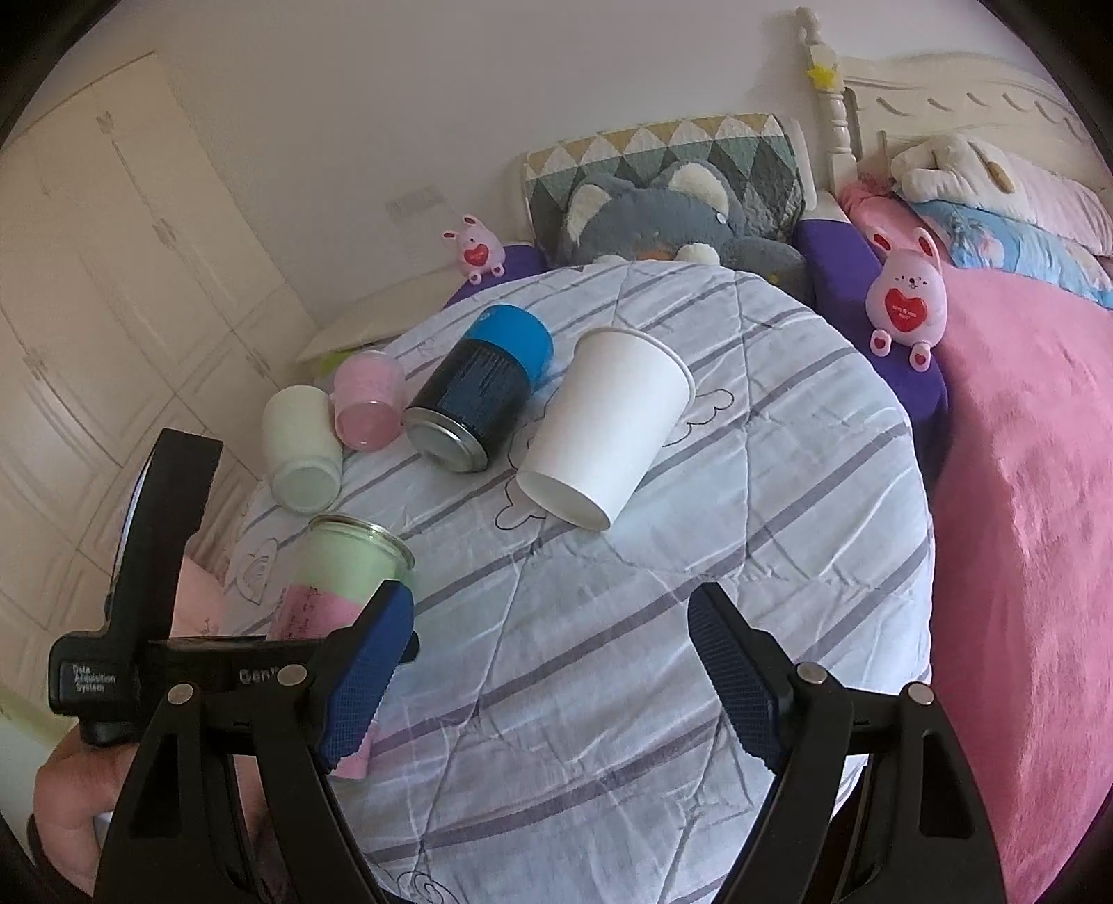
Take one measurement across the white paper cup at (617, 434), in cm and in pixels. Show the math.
Physical size ≈ 5.9 cm
Endpoints: (555, 395), (654, 458)
Size in pixels = √((654 - 555)² + (458 - 395)²) = 117 px
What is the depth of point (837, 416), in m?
0.204
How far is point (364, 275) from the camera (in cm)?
155.3
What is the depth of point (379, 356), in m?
0.351
